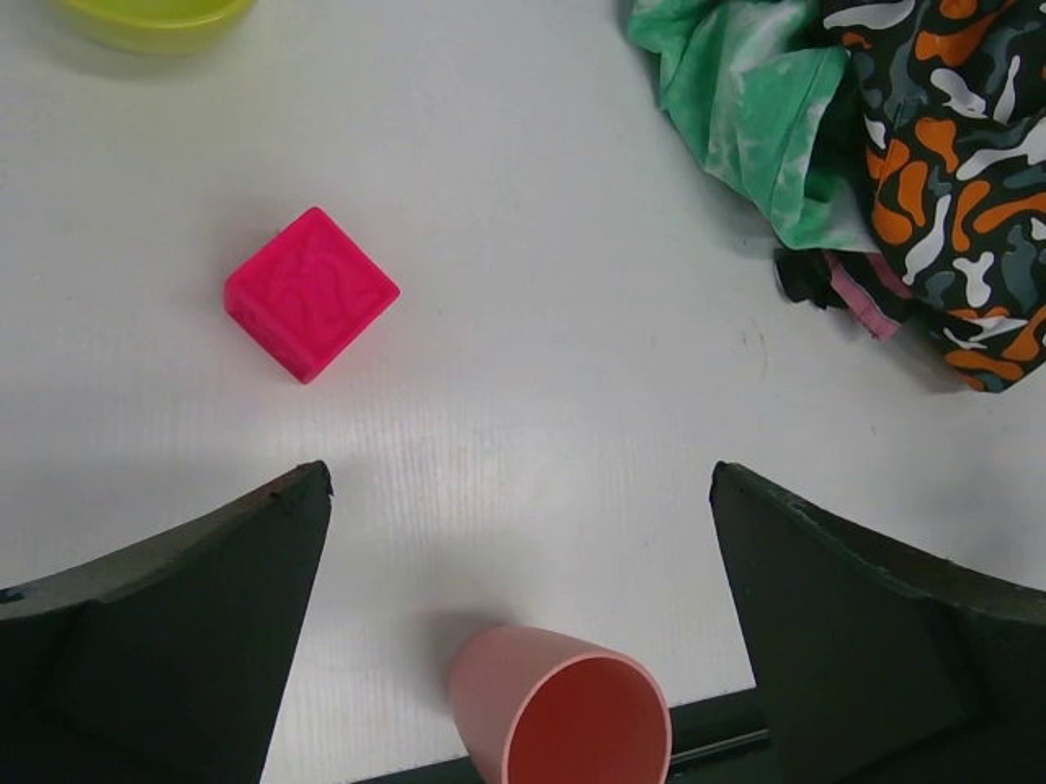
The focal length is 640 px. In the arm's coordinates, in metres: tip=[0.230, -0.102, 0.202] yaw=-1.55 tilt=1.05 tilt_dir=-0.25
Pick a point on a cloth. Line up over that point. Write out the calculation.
Cloth: pixel (760, 105)
Going straight down, the gripper lands at: (361, 472)
Error right in the picture ≈ 0.209 m
Error up in the picture ≈ 0.213 m
Picture right, in the arm's axes = (cos(yaw), sin(yaw)) = (cos(-1.55), sin(-1.55)) = (0.021, -1.000)
Picture up, in the arm's axes = (-sin(yaw), cos(yaw)) = (1.000, 0.021)
Move = error right * picture right + error up * picture up = 0.209 * (0.021, -1.000) + 0.213 * (1.000, 0.021) = (0.217, -0.205) m
New position = tip + move = (0.230, -0.102) + (0.217, -0.205) = (0.447, -0.307) m
Length of the move = sqrt(0.217^2 + (-0.205)^2) = 0.299 m
Lined up already (within 0.02 m)? 0.299 >= 0.02, so no
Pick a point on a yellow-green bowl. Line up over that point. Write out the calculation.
Yellow-green bowl: pixel (136, 25)
Going straight down, the gripper lands at: (361, 472)
Error right in the picture ≈ -0.102 m
Error up in the picture ≈ 0.174 m
Picture right, in the arm's axes = (cos(yaw), sin(yaw)) = (cos(-1.55), sin(-1.55)) = (0.021, -1.000)
Picture up, in the arm's axes = (-sin(yaw), cos(yaw)) = (1.000, 0.021)
Move = error right * picture right + error up * picture up = -0.102 * (0.021, -1.000) + 0.174 * (1.000, 0.021) = (0.172, 0.106) m
New position = tip + move = (0.230, -0.102) + (0.172, 0.106) = (0.402, 0.004) m
Length of the move = sqrt(0.172^2 + 0.106^2) = 0.202 m
Lined up already (within 0.02 m)? 0.202 >= 0.02, so no
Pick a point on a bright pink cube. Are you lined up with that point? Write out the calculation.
Bright pink cube: pixel (311, 289)
Going straight down, the gripper lands at: (361, 472)
Error right in the picture ≈ -0.033 m
Error up in the picture ≈ 0.076 m
Picture right, in the arm's axes = (cos(yaw), sin(yaw)) = (cos(-1.55), sin(-1.55)) = (0.021, -1.000)
Picture up, in the arm's axes = (-sin(yaw), cos(yaw)) = (1.000, 0.021)
Move = error right * picture right + error up * picture up = -0.033 * (0.021, -1.000) + 0.076 * (1.000, 0.021) = (0.075, 0.035) m
New position = tip + move = (0.230, -0.102) + (0.075, 0.035) = (0.305, -0.067) m
Length of the move = sqrt(0.075^2 + 0.035^2) = 0.083 m
Lined up (within 0.02 m)? 0.083 >= 0.02, so no
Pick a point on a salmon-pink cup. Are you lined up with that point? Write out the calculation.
Salmon-pink cup: pixel (553, 709)
Going straight down, the gripper lands at: (361, 472)
Error right in the picture ≈ 0.091 m
Error up in the picture ≈ -0.117 m
Picture right, in the arm's axes = (cos(yaw), sin(yaw)) = (cos(-1.55), sin(-1.55)) = (0.021, -1.000)
Picture up, in the arm's axes = (-sin(yaw), cos(yaw)) = (1.000, 0.021)
Move = error right * picture right + error up * picture up = 0.091 * (0.021, -1.000) + (-0.117) * (1.000, 0.021) = (-0.115, -0.093) m
New position = tip + move = (0.230, -0.102) + (-0.115, -0.093) = (0.115, -0.195) m
Length of the move = sqrt((-0.115)^2 + (-0.093)^2) = 0.148 m
Lined up (within 0.02 m)? 0.148 >= 0.02, so no
